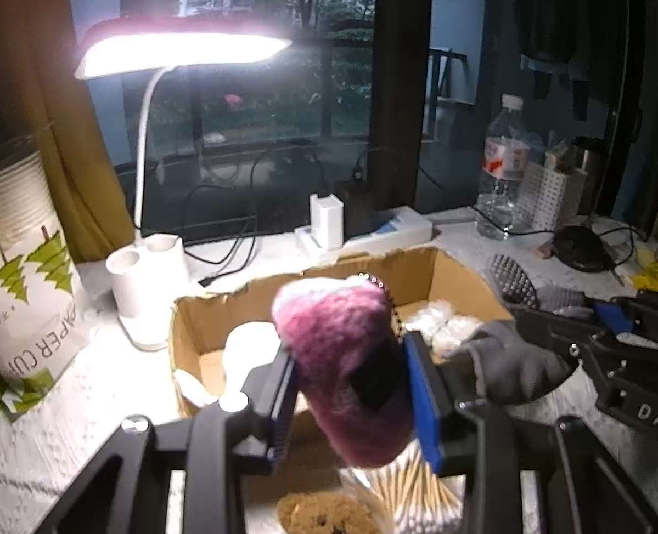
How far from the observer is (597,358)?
10.2 centimetres

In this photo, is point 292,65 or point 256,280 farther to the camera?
point 292,65

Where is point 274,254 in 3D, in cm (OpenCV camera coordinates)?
(-7.3, -1.6, 44.6)

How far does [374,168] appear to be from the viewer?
1.855 ft

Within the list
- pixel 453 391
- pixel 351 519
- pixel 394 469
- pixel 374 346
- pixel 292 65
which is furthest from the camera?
pixel 292 65

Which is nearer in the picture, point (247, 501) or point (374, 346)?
point (374, 346)

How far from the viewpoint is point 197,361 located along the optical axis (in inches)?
10.82

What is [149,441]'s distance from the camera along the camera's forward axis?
0.064 meters

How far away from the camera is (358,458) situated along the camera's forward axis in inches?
4.15

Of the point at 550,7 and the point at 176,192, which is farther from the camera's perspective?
the point at 550,7

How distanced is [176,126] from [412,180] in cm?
40.4

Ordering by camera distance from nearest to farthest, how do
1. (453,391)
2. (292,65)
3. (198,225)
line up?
(453,391)
(292,65)
(198,225)

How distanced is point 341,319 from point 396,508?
143mm

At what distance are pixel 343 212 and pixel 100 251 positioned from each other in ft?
1.143

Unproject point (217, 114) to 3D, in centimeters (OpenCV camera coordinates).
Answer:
(-17.4, -22.9, 45.5)

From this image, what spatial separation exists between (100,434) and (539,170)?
0.672 metres

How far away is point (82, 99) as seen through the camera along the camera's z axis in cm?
27.1

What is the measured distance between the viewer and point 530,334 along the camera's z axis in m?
0.148

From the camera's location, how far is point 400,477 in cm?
17.8

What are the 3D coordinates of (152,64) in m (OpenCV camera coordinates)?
(-0.112, -0.123, 0.159)

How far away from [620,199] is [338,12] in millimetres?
1144

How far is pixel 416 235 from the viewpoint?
1.516 feet

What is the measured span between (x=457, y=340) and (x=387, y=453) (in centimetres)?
18.6
